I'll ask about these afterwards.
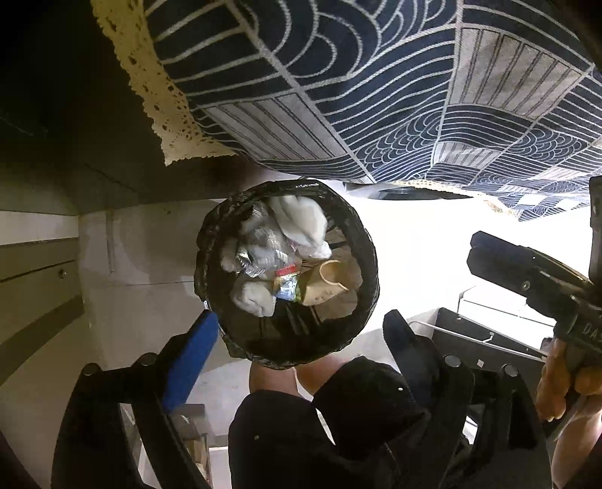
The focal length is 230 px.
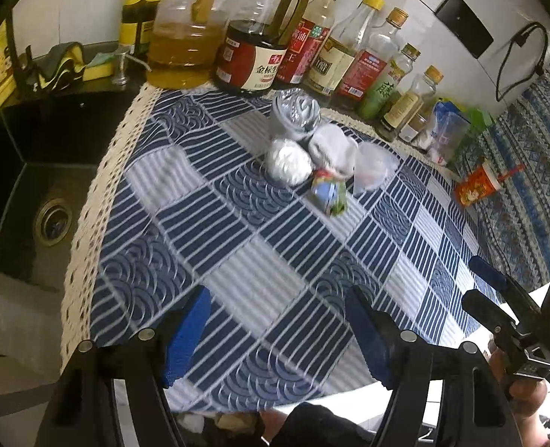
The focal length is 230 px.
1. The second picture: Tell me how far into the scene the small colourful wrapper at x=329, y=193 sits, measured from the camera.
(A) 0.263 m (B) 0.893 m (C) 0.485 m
A
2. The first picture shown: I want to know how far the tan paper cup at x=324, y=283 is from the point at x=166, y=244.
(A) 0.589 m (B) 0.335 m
A
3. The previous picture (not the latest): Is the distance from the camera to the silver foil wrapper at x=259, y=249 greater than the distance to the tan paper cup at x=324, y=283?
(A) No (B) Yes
A
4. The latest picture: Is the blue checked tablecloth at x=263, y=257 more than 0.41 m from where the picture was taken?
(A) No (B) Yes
A
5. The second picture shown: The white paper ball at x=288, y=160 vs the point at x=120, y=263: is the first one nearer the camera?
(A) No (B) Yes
A
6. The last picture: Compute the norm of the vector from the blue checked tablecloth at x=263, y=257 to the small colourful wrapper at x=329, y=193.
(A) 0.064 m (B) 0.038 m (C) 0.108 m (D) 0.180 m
C
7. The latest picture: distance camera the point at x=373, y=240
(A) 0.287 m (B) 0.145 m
A
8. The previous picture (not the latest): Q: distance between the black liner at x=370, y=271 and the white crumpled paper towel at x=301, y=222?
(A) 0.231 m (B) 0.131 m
B
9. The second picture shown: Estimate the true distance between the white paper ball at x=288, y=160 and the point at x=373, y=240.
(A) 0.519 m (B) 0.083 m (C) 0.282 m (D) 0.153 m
D
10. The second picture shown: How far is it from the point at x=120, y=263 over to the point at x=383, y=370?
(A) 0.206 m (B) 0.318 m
A
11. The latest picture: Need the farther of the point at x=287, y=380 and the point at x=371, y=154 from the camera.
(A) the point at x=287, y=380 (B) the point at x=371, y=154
B
